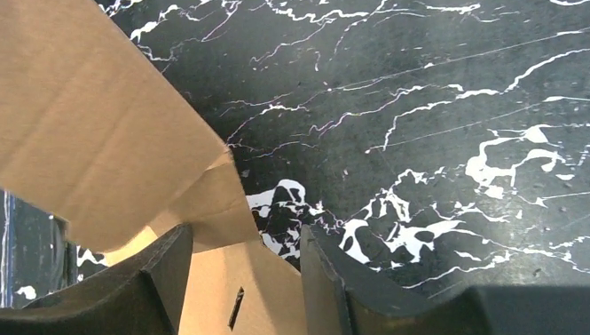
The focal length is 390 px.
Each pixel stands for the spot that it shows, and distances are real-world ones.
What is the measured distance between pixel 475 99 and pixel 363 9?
3.51 inches

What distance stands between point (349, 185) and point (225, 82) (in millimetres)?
121

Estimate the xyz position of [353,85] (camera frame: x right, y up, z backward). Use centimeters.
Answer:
(3.6, 5.0, -24.5)

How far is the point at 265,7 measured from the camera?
0.28m

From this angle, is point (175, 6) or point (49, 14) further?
point (175, 6)

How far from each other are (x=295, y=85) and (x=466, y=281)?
6.10 inches

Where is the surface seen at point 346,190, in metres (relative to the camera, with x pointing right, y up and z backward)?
(0.031, -0.014, -0.236)

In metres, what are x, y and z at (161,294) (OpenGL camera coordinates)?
(-0.036, -0.034, -0.099)

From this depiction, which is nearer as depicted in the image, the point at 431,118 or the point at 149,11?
the point at 431,118

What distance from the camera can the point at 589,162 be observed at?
19.4 centimetres

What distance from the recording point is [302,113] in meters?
0.26

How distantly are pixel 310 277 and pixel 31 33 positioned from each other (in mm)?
103

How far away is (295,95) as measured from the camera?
259mm

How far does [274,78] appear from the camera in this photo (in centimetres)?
26.7

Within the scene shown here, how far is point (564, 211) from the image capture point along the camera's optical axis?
0.19 metres

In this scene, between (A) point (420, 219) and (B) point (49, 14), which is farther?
(A) point (420, 219)

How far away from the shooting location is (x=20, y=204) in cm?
36.1

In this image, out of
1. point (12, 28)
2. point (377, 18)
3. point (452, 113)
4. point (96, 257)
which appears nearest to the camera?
point (12, 28)

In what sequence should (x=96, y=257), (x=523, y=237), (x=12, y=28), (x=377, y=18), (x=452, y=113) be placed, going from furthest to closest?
1. (x=96, y=257)
2. (x=377, y=18)
3. (x=452, y=113)
4. (x=523, y=237)
5. (x=12, y=28)

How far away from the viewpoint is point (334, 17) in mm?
257

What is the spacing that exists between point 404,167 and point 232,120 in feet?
0.40

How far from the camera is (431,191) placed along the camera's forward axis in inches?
8.58

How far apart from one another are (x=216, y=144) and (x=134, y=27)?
247 mm
